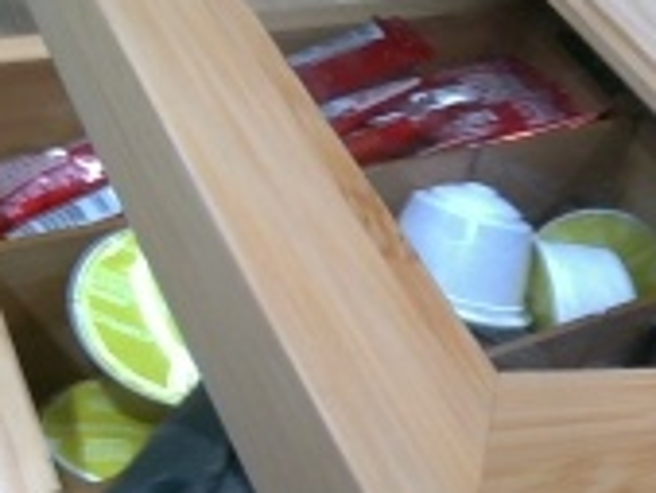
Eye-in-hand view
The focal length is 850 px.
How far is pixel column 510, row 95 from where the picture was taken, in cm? Roughly 31.2 cm.
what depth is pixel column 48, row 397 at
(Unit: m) It's 0.235 m away.
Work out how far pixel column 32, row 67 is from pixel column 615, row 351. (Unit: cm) Approximately 18.4 cm.
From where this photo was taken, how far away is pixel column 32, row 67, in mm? 263 mm.
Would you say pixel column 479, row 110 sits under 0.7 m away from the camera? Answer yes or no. yes
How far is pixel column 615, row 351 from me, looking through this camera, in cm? Depth: 23.0 cm.
